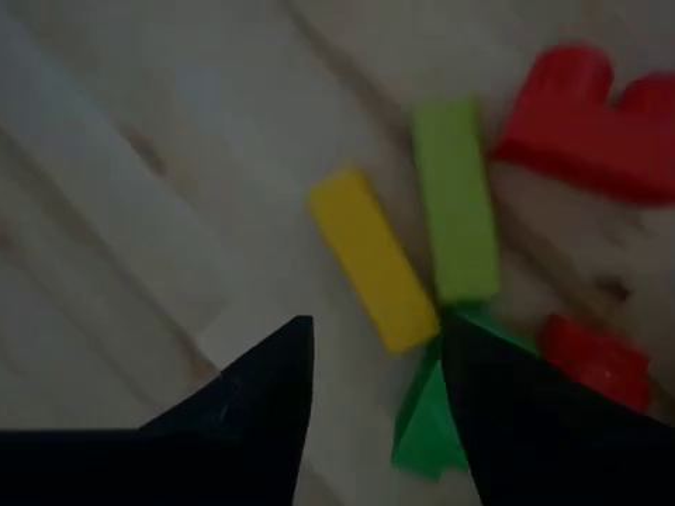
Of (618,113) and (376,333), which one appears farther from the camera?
(376,333)

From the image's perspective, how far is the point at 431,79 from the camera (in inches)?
7.03

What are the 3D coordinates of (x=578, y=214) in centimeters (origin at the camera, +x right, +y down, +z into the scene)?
(9.3, -1.5, 17.6)

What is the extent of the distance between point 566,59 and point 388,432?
0.16m

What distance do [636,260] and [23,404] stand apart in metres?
0.30

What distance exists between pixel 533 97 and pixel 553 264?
0.224ft

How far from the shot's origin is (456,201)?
6.64 inches

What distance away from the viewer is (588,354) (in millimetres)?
157

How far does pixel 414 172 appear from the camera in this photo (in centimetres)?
18.5

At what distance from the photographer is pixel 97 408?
0.23 meters

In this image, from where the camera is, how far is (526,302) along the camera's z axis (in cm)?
18.4

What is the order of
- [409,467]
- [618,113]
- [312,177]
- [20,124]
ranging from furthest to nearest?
[20,124]
[312,177]
[409,467]
[618,113]

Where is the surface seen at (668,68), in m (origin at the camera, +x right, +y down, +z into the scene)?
(0.119, -0.067, 0.163)

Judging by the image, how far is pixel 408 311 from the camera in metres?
0.18

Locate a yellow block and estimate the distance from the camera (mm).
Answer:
(373, 260), 177 mm

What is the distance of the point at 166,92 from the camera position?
20.0 centimetres

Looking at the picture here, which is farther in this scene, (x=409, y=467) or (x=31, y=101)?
(x=31, y=101)

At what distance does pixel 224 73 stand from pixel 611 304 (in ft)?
0.60
